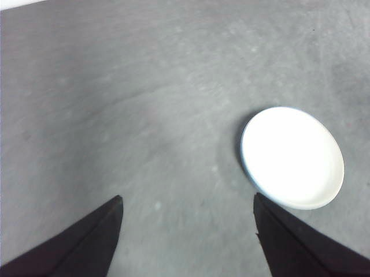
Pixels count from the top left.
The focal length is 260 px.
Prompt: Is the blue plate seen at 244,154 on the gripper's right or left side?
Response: right

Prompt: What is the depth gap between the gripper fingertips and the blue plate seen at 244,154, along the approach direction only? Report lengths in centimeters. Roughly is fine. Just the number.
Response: 34

